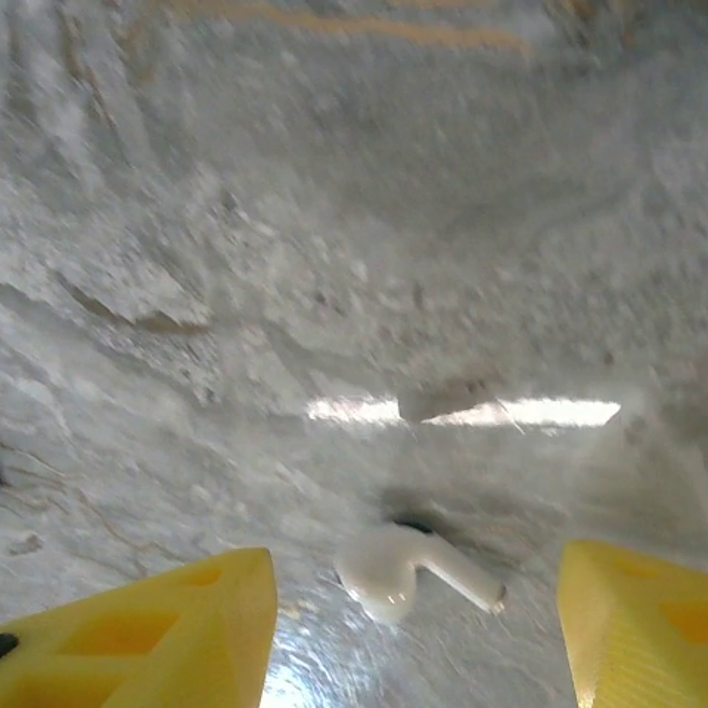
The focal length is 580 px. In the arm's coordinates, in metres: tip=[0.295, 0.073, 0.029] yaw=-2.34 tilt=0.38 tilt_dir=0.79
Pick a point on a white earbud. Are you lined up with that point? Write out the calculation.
White earbud: at (412, 568)
Going straight down, the gripper lands at: (454, 498)
Offset right in the image ≈ -0.007 m
Offset up in the image ≈ -0.013 m
Image right, in the arm's axes = (cos(yaw), sin(yaw)) = (cos(-2.34), sin(-2.34)) = (-0.696, -0.718)
Image up, in the arm's axes = (-sin(yaw), cos(yaw)) = (0.718, -0.696)
Move = offset right × image right + offset up × image up = -0.007 × (-0.696, -0.718) + (-0.013) × (0.718, -0.696) = (-0.004, 0.014) m
Goal = tip + move = (0.295, 0.073) + (-0.004, 0.014) = (0.291, 0.087) m
Length of the move = √((-0.004)² + 0.014²) = 0.015 m
Lined up (within 0.02 m)? 0.015 < 0.02, so yes
